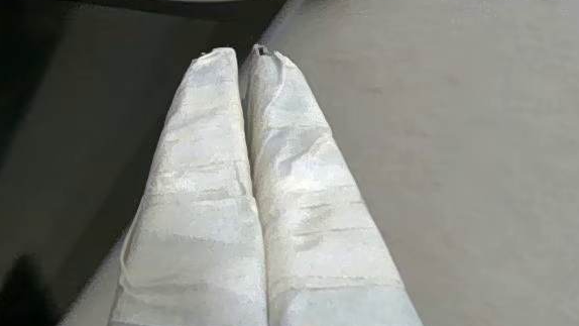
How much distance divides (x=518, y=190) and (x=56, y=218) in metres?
0.258

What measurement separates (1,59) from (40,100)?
37 millimetres

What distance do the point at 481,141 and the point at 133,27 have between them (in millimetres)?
177

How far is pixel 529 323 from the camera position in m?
0.327

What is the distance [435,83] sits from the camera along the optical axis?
1.136ft

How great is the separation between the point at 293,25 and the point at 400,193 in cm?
11.9

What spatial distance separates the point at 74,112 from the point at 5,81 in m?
0.053

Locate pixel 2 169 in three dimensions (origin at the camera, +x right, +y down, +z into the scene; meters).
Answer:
(-0.148, 0.004, 0.319)

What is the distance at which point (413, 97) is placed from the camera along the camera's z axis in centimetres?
35.4

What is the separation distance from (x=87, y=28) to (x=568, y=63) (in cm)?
21.5

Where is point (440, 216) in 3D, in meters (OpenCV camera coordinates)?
(0.074, 0.026, 0.350)

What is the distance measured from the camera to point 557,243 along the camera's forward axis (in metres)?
0.317

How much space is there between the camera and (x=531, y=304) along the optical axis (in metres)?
0.326

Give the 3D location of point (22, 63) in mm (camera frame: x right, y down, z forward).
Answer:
(-118, -44, 273)

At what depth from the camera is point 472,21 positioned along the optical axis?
1.090 feet

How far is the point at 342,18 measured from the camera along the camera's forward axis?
376 millimetres

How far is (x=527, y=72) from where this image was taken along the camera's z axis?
12.53 inches

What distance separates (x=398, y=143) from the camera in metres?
0.361
